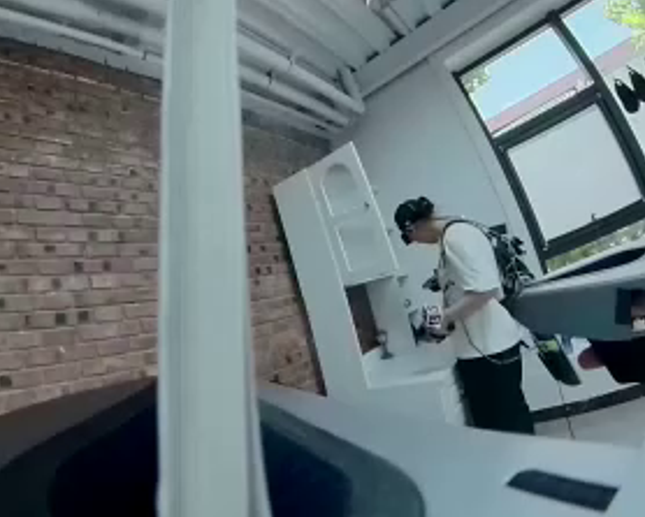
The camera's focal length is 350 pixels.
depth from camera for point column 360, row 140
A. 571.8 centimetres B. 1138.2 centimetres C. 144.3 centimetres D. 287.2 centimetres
D. 287.2 centimetres
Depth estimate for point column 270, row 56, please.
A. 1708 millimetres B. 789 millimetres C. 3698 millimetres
A. 1708 millimetres
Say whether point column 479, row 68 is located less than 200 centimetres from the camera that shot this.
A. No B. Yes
A. No
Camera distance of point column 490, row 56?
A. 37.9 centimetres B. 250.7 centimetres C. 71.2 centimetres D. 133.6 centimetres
B. 250.7 centimetres
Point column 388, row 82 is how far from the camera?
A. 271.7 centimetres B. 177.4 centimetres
A. 271.7 centimetres
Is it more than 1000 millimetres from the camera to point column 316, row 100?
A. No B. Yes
B. Yes
